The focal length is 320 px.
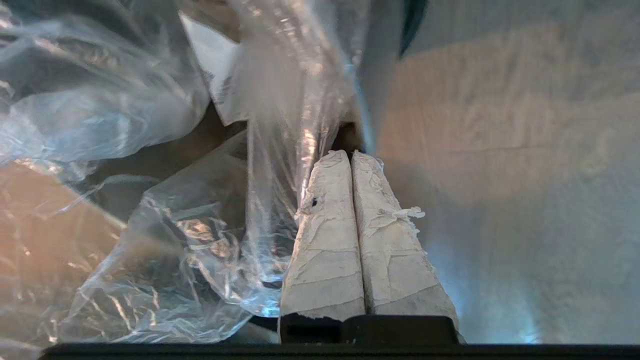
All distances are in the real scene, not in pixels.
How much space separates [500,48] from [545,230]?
12.74 inches

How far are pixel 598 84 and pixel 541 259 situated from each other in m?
0.334

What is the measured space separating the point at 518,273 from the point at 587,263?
0.105 m

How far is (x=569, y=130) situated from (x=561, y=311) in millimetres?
451

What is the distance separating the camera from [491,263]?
23.64 inches

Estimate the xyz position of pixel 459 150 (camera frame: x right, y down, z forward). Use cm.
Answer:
(18.7, -4.4, 43.9)

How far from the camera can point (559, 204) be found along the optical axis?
0.470 m

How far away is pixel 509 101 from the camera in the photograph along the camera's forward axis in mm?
379

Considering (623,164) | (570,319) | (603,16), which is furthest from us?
(570,319)

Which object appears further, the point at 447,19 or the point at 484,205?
the point at 484,205

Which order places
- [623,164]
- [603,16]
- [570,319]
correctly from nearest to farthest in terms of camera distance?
[603,16], [623,164], [570,319]

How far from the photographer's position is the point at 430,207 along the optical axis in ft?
1.747

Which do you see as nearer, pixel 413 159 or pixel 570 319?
pixel 413 159

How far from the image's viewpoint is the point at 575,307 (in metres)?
0.623

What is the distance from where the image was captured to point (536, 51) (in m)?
0.339

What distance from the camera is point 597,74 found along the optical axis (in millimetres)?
339

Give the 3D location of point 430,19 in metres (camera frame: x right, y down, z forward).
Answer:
(0.115, -0.173, 0.341)

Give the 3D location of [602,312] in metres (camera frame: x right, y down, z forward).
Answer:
(0.538, 0.249, 0.615)

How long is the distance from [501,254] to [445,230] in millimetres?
115

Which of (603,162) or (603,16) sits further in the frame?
(603,162)

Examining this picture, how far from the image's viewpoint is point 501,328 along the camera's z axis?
0.745m

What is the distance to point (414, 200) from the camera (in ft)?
1.730

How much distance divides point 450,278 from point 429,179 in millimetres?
285
